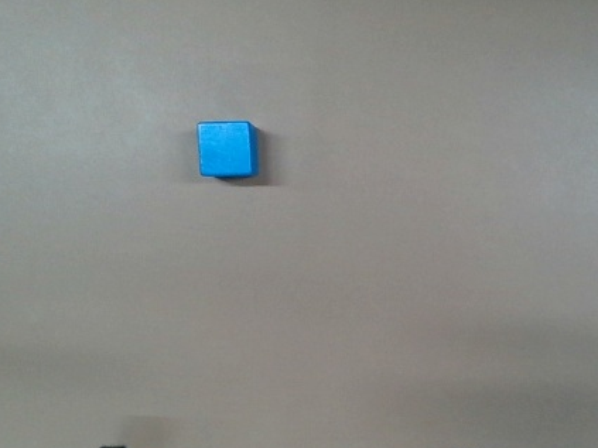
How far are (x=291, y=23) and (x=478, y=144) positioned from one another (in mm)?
221

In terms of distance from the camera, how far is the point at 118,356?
1.933ft

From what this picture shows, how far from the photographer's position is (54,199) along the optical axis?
1.908 ft

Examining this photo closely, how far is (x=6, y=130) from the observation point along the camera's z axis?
1.902 feet

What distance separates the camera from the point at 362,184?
560mm

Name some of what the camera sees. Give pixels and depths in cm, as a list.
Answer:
- blue cube (226, 151): 52.1 cm

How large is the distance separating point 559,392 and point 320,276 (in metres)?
0.287

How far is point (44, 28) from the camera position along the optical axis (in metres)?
0.570

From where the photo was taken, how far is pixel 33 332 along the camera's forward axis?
59.3 cm

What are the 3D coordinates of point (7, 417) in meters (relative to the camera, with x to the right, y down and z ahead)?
(-0.320, 0.214, 0.602)

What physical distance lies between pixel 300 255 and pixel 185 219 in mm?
124

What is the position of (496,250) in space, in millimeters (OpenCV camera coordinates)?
(205, 28, 555)

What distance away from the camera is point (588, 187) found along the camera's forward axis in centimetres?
54.5

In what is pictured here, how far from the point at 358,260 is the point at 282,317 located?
0.100m

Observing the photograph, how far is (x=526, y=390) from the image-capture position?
562mm
